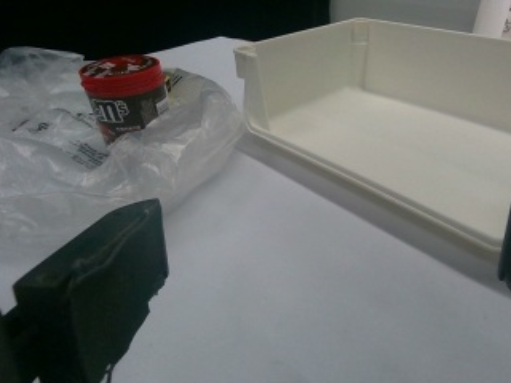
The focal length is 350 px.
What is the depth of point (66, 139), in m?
0.332
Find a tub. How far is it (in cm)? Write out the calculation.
Position in the image: (123, 96)
Opposite edges: (92, 105), (165, 75)
Apparent span = sqrt((165 - 92)^2 + (105 - 75)^2) = 79 px
Real span ≈ 6.5 cm
Distance from the camera = focal length * real span / apparent span = 350 * 6.5 / 79 = 28.8 cm
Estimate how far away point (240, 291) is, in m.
0.197
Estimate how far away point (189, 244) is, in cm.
22.6
